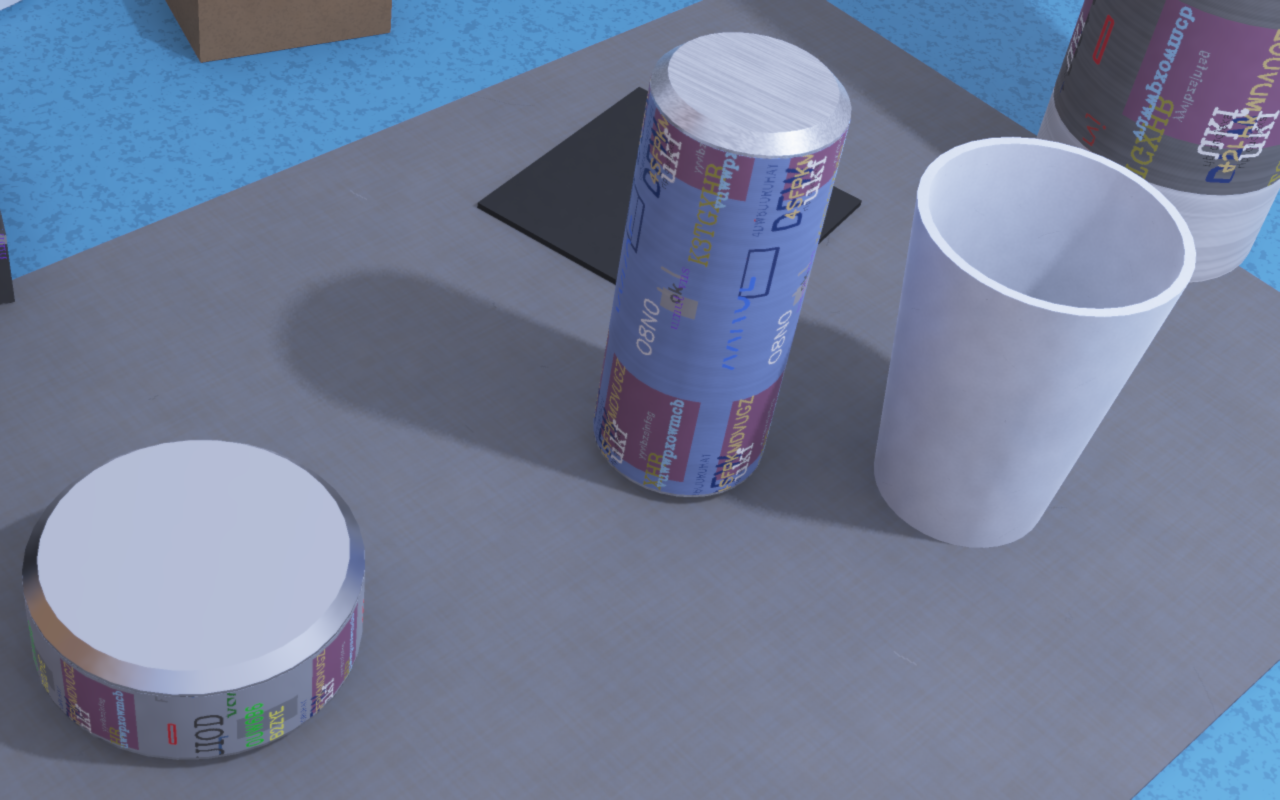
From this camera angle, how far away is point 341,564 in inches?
18.25

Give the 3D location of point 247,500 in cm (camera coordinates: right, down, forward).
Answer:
(-10.3, 2.6, 47.5)

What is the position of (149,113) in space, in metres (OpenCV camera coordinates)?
(-0.175, -0.102, 0.647)

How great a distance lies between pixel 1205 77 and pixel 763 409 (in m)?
0.197

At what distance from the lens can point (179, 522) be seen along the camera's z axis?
1.529ft

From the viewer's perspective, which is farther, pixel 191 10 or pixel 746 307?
pixel 191 10

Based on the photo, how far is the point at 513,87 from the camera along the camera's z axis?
68.6 centimetres

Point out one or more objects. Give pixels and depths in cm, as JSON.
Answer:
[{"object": "can", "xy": [194, 598], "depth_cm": 44.9}]

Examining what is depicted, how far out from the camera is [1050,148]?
0.521 meters

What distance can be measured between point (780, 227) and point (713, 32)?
0.921ft

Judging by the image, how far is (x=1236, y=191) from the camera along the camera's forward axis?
0.628 meters

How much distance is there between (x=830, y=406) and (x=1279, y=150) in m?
0.185

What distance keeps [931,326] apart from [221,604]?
202 mm

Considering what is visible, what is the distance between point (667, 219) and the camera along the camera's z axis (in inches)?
18.74

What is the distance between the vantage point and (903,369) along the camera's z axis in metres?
0.520

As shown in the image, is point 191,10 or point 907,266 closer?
point 907,266

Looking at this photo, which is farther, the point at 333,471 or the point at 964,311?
the point at 333,471

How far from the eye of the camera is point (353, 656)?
0.476 m
